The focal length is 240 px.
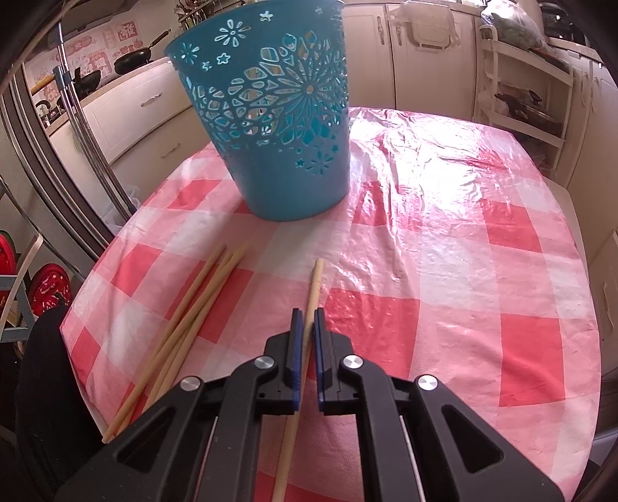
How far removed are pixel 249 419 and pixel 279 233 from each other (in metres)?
0.144

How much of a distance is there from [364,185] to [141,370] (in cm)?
23.4

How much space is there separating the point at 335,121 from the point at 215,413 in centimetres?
16.8

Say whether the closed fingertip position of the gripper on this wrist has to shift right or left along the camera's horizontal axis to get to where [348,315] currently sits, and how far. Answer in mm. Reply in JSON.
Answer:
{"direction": "right", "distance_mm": 21}

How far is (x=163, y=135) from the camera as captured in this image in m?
0.981

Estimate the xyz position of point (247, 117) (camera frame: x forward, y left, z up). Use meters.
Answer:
(0.116, 0.035, 0.080)

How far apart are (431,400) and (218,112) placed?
169mm

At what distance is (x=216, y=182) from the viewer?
256 mm

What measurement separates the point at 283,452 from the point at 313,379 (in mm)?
42

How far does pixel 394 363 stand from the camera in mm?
105

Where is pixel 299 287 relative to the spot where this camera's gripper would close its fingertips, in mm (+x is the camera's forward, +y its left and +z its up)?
(18, 7, 19)

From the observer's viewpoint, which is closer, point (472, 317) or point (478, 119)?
point (472, 317)

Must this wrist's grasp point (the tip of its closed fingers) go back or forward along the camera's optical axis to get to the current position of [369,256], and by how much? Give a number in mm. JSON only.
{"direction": "forward", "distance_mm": 23}

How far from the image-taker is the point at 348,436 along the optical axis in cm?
8.5

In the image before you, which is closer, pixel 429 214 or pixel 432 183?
pixel 429 214

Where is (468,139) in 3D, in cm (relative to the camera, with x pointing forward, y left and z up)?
(23.2, -21.1, 15.6)

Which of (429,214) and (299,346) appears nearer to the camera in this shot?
(299,346)

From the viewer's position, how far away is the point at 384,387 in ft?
0.212

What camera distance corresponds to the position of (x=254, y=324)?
0.136 metres

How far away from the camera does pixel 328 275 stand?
14.9 centimetres

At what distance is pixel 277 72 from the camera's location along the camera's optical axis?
9.4 cm

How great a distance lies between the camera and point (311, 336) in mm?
125

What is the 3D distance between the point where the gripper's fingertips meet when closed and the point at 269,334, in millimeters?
25

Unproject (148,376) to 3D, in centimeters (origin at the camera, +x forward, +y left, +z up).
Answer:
(11.7, 10.7, -7.9)

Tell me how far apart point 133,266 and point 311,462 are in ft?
0.745

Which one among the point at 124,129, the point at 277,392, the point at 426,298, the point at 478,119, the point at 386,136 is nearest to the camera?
the point at 277,392

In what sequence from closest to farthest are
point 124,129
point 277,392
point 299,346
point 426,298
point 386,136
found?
point 277,392, point 299,346, point 426,298, point 386,136, point 124,129
